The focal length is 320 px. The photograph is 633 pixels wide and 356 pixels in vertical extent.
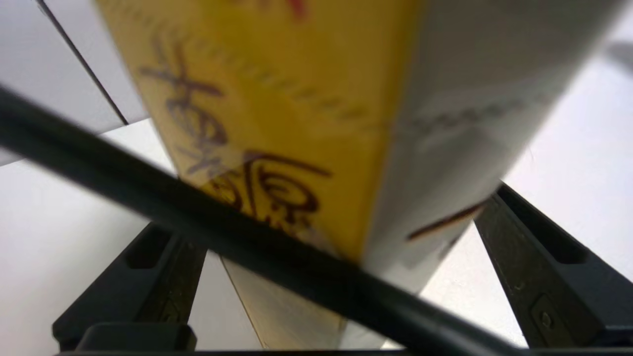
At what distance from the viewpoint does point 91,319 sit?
0.062 metres

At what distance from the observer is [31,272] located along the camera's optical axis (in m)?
0.222

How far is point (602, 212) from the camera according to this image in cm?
24.8

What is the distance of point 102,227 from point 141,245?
0.202m

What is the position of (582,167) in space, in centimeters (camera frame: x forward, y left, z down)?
(27.2, -23.0, -1.1)

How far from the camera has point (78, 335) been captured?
59 millimetres

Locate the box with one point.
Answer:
[296, 124]

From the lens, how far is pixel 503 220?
9.5 centimetres

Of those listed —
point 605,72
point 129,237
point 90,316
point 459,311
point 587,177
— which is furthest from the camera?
point 605,72

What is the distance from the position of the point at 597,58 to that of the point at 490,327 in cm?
34.5

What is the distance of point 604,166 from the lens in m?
0.272

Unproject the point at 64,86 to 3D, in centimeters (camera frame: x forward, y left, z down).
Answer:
(24.8, 19.7, -7.3)

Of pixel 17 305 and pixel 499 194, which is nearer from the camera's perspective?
pixel 499 194

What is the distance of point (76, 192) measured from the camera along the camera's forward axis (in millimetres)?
259

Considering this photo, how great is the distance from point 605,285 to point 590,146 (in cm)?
28.8

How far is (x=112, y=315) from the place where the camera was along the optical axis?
0.204 feet

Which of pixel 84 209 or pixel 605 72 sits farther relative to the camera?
pixel 605 72
